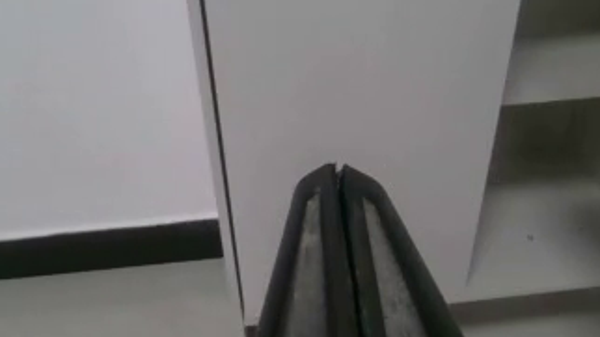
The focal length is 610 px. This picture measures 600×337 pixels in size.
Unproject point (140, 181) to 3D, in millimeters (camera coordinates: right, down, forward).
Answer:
(-177, 15, 671)

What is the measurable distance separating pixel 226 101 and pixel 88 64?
256 mm

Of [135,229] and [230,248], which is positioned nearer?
[230,248]

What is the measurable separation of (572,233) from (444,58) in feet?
0.908

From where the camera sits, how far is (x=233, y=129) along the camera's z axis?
1.376 ft

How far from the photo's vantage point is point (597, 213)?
60.5cm

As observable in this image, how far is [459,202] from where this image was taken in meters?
0.484

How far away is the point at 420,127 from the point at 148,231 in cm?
38.0

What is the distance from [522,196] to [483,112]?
0.726 ft

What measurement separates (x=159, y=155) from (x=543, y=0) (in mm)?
428

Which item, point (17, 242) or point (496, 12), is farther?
point (17, 242)

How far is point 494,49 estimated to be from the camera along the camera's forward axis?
416mm

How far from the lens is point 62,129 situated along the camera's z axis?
629 millimetres

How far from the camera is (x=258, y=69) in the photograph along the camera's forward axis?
1.309 ft

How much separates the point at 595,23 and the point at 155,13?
42.6 centimetres

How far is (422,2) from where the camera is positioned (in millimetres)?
394

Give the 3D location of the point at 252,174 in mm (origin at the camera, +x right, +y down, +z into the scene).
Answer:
(-35, 4, 442)

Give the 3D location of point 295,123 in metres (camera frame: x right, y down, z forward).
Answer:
(-0.004, -0.031, 0.425)

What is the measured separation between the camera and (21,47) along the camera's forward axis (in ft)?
1.912

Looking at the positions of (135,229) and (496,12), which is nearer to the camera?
(496,12)

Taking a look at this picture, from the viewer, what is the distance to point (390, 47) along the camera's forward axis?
0.405 metres
